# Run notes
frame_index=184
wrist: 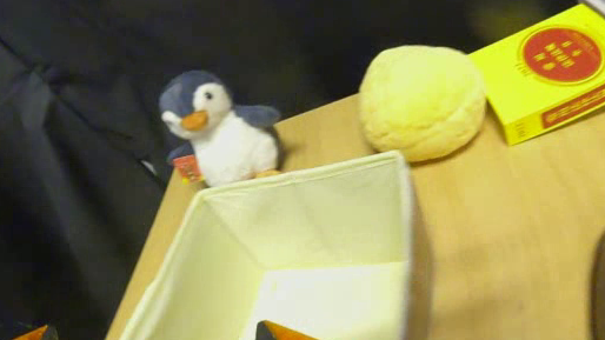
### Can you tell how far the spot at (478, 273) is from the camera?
About 0.331m.

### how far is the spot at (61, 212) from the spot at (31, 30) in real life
About 0.510m.

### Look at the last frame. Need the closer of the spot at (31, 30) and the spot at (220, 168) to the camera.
The spot at (220, 168).

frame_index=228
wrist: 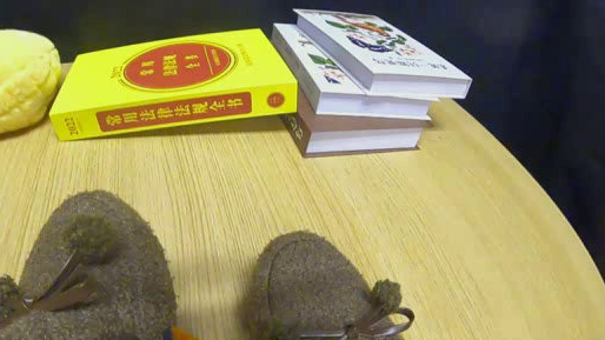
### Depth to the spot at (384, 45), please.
About 0.488m.

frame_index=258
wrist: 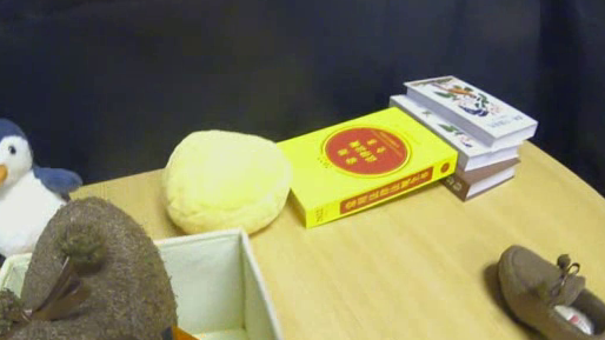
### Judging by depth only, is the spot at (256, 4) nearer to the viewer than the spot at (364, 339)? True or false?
False.

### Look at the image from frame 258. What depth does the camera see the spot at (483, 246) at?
About 0.487m.

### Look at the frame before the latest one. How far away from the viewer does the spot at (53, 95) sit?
About 0.357m.

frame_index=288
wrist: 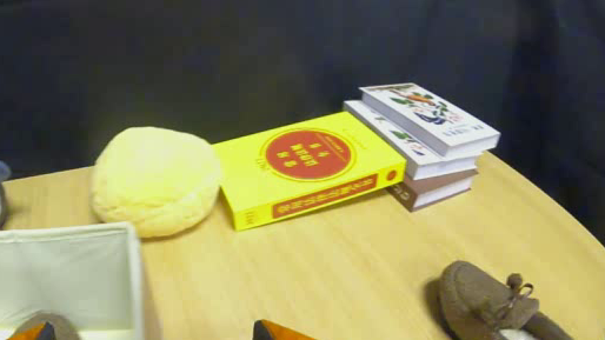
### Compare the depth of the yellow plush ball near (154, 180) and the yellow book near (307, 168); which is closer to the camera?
The yellow plush ball.

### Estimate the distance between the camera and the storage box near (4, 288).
About 0.236m.

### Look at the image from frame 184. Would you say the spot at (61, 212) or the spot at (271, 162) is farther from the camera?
The spot at (61, 212).

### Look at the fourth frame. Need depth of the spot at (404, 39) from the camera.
About 0.834m.

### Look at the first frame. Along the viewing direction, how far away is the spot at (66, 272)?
About 0.738m.

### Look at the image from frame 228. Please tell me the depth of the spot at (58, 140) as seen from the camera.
About 0.349m.

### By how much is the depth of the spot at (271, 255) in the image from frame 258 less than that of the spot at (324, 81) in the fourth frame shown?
0.322m.

